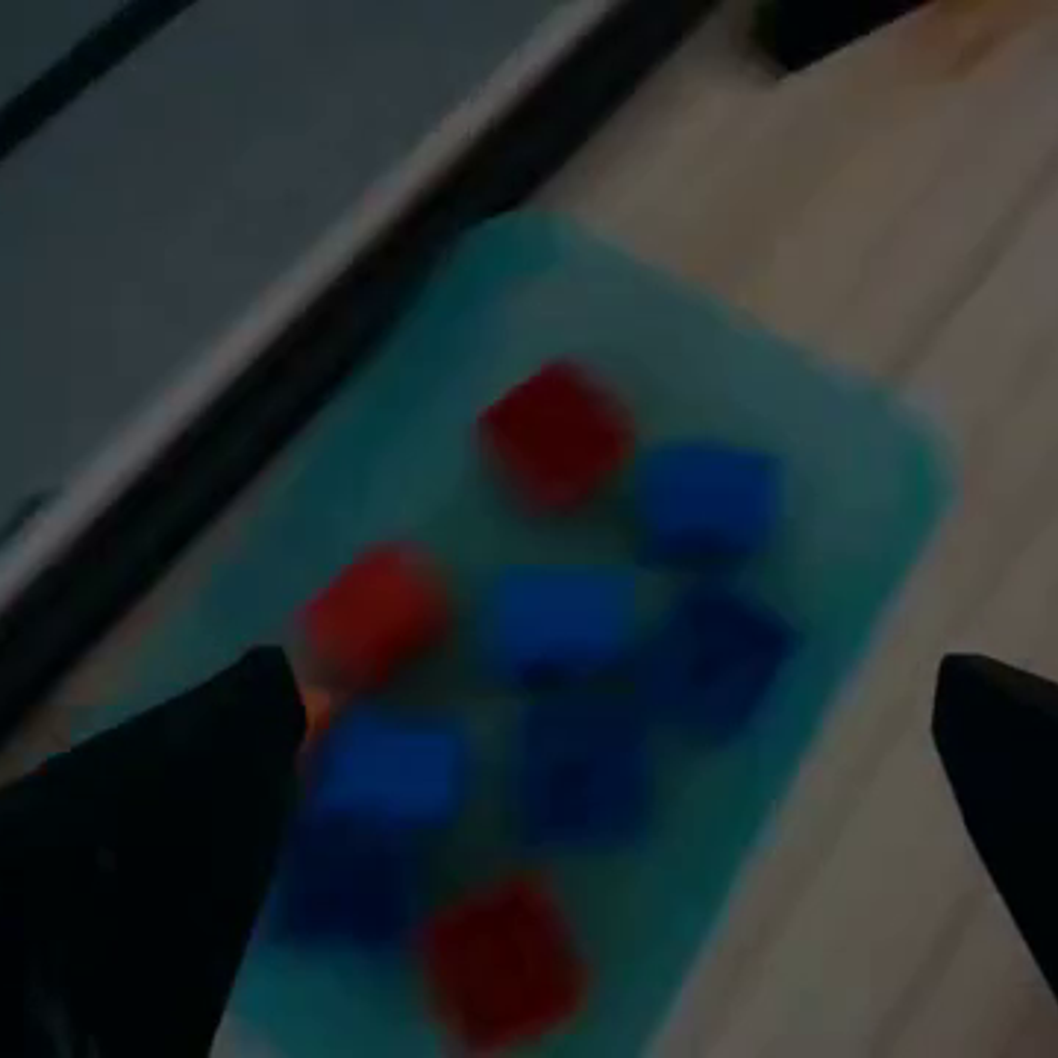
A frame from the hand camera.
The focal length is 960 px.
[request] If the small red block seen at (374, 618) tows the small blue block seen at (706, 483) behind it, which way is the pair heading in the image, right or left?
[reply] left
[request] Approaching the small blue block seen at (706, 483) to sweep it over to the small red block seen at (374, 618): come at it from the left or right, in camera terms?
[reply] right
